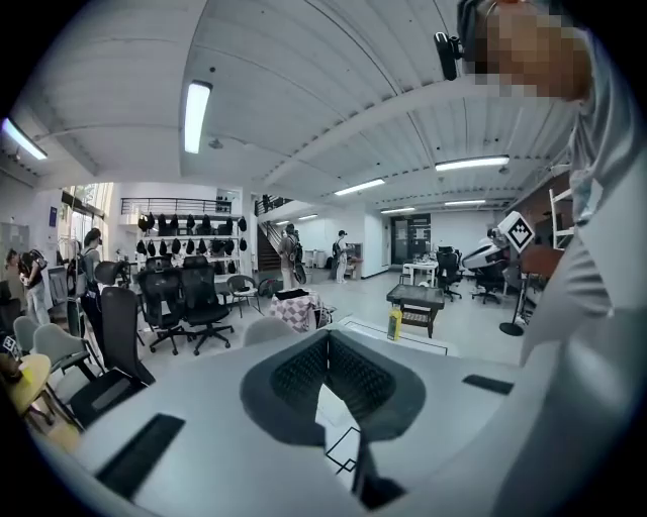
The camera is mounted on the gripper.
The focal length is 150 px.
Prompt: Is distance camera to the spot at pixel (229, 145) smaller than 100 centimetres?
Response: No.

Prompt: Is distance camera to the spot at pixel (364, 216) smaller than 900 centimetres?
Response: Yes.

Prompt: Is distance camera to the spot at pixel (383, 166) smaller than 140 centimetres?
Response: No.

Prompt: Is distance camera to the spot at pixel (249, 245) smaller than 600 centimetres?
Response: Yes.

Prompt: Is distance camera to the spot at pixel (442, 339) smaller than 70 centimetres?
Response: No.

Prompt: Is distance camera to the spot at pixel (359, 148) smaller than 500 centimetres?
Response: Yes.

